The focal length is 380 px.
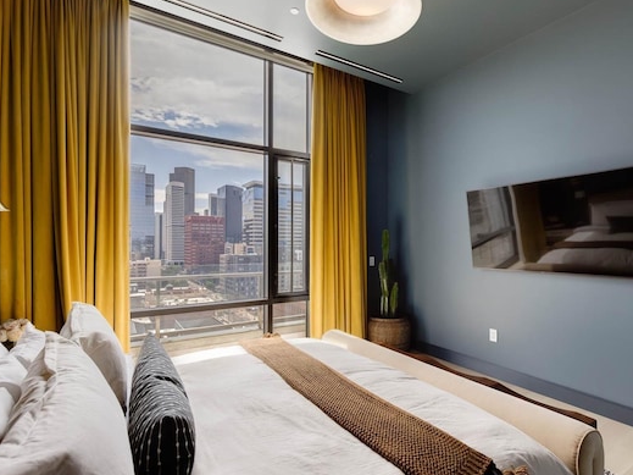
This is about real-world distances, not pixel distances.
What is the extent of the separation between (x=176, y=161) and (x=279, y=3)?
63.3 inches

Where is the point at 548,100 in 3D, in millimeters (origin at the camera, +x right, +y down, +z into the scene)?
(1831, -1076, 2923)

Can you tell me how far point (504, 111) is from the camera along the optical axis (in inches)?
128

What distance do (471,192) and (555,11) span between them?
144cm

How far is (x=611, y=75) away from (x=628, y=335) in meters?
1.78

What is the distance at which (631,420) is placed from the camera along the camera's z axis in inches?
93.5

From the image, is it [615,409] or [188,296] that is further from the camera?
[188,296]

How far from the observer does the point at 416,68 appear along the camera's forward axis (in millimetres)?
3603

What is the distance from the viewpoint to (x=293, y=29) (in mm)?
3078

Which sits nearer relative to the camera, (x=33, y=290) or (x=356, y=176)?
(x=33, y=290)

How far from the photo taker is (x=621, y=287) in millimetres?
2458

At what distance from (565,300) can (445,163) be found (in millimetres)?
1690

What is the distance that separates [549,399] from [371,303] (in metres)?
2.03

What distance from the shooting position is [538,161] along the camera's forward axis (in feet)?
9.76

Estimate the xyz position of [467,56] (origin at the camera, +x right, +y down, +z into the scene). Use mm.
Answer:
(1366, -1621, 3391)

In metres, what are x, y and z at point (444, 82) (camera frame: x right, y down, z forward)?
(1.29, -1.55, 3.80)

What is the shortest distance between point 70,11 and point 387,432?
343 centimetres

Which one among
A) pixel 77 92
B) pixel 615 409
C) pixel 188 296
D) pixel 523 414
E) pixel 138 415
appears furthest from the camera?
pixel 188 296

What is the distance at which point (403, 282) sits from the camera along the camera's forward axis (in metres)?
4.32

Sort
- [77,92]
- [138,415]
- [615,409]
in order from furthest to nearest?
1. [77,92]
2. [615,409]
3. [138,415]

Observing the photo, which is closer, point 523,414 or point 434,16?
point 523,414

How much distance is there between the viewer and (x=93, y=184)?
2913mm

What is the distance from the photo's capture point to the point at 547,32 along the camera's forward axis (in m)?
2.93
